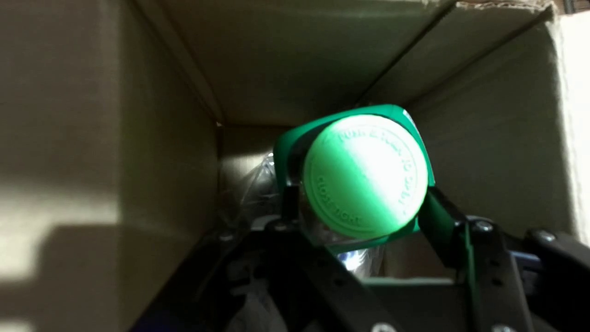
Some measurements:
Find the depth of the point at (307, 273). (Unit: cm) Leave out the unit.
9
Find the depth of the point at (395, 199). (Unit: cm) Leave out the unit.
13
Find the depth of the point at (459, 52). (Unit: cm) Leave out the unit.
17
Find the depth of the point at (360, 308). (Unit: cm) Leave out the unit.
8
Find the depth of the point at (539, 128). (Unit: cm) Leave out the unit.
15
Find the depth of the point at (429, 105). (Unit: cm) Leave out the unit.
22
